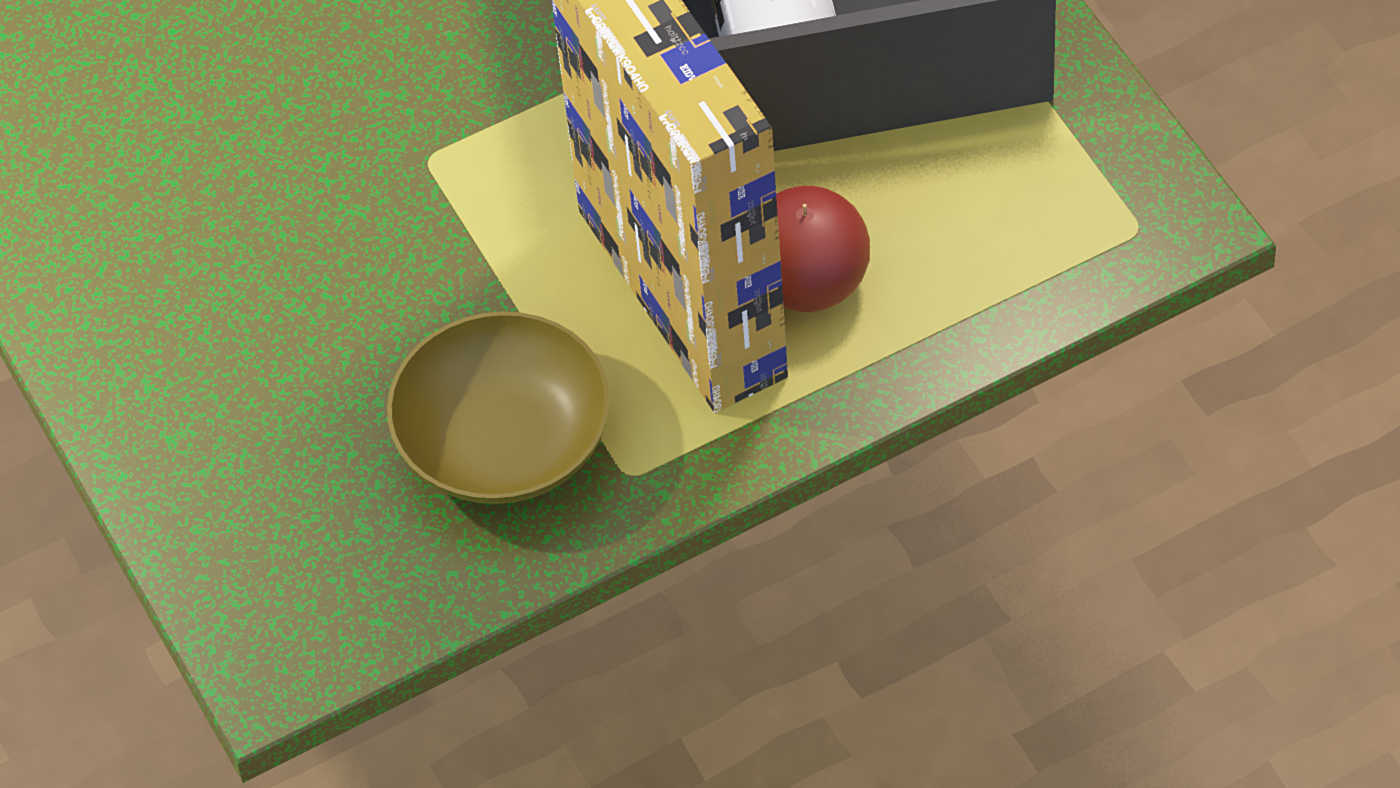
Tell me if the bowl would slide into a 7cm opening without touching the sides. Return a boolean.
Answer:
false
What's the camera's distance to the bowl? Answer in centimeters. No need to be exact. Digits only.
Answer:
287
